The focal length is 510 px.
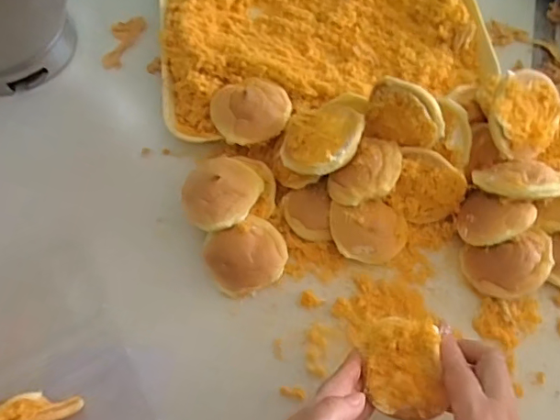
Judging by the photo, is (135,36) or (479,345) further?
(135,36)

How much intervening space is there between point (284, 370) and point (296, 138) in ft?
0.726

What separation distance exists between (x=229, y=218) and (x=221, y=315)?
94 millimetres

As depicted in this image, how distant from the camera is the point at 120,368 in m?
0.489

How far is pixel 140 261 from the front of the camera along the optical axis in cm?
53.9

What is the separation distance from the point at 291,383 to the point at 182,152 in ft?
0.938

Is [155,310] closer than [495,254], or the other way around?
[495,254]

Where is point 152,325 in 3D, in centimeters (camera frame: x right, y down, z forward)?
(-11.9, 11.0, 50.4)

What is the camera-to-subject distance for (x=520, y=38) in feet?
1.967

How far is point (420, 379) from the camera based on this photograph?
37.5 cm

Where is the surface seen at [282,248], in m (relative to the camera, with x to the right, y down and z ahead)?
(0.003, 0.038, 0.507)

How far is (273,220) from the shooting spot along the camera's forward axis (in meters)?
0.531

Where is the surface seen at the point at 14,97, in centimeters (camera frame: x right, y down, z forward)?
(-31.5, -13.4, 65.9)

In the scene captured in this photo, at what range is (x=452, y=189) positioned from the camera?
48.7 cm

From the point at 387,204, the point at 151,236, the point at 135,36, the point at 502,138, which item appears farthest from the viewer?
the point at 135,36

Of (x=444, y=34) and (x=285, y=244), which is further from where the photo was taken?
(x=444, y=34)

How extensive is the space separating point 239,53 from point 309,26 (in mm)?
106

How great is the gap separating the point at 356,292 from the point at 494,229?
0.144 metres

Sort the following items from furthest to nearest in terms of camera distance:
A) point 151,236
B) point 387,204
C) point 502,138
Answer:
point 151,236 > point 387,204 > point 502,138

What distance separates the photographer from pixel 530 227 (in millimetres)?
457

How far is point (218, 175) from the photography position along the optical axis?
500 mm

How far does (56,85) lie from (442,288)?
519 millimetres

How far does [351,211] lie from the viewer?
489 mm
